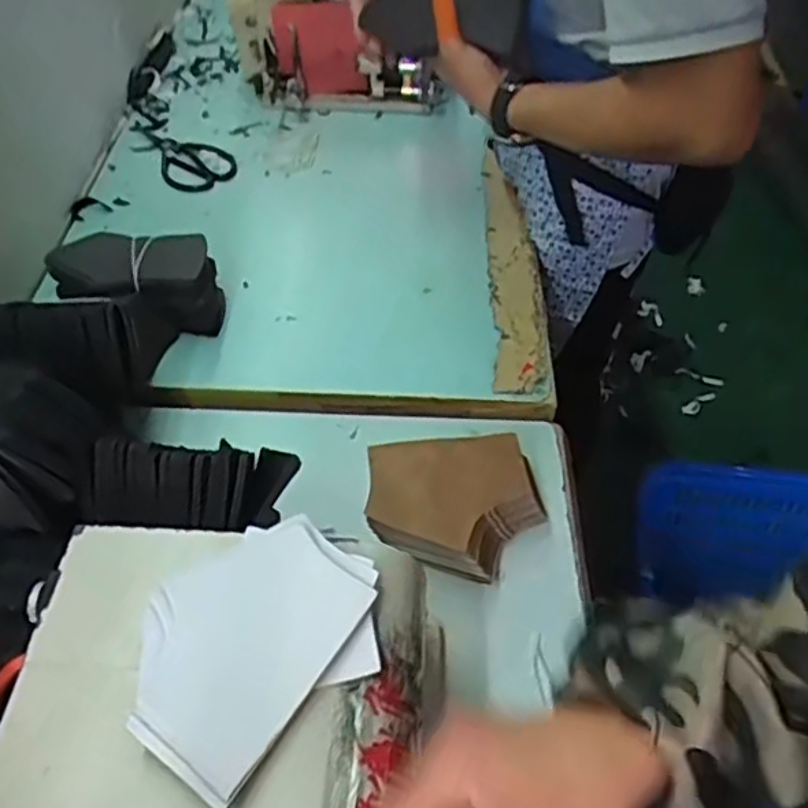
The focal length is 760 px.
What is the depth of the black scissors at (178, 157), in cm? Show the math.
Edges: (133, 129), (236, 162)
Actual size parallel to the image plane ≈ 13.8 cm
Size in pixels = sqrt((236 - 133)^2 + (162 - 129)^2) = 108 px
Depth = focal length * actual size / size in pixels = 760 * 13.8 / 108 = 97.1 cm
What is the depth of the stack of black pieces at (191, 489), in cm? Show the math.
Edges: (91, 462), (298, 471)
Actual size parallel to the image plane ≈ 14.0 cm
Size in pixels = sqrt((298 - 91)^2 + (471 - 462)^2) = 207 px
Depth = focal length * actual size / size in pixels = 760 * 14.0 / 207 = 51.4 cm
